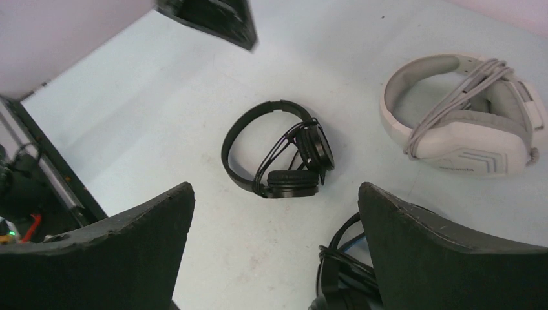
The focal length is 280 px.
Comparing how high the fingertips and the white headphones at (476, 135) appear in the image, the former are lower.
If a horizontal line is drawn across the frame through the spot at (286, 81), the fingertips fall below it.
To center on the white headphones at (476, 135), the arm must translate right.
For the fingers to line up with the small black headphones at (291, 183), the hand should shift 20 mm right.
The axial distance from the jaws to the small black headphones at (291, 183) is 110 mm.
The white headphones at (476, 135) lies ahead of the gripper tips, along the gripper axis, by 132 mm.
